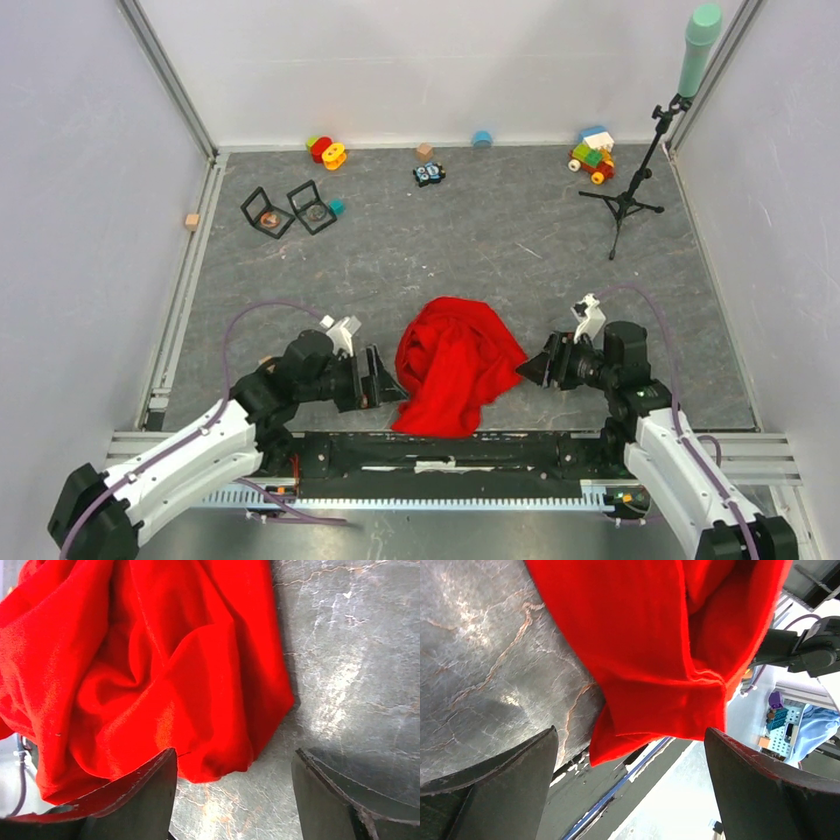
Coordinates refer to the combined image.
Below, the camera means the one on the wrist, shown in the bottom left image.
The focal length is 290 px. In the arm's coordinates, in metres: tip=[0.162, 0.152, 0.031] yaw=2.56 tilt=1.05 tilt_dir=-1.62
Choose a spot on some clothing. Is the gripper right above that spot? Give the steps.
Clothing: at (133, 671)
Going straight down, the gripper lands at: (247, 750)
Gap right in the image ~ -0.072 m
Gap up in the image ~ 0.046 m
Image right, in the arm's axes = (cos(yaw), sin(yaw)) = (cos(2.56), sin(2.56)) = (-0.836, 0.549)
Image up, in the arm's axes = (-sin(yaw), cos(yaw)) = (-0.549, -0.836)
Move = gap right * image right + gap up * image up = -0.072 * (-0.836, 0.549) + 0.046 * (-0.549, -0.836) = (0.035, -0.078) m
Target = tip + move = (0.162, 0.152) + (0.035, -0.078) = (0.197, 0.074) m
Distance to move = sqrt(0.035**2 + (-0.078)**2) = 0.085 m
Lined up (within 0.02 m)? 0.085 >= 0.02, so no
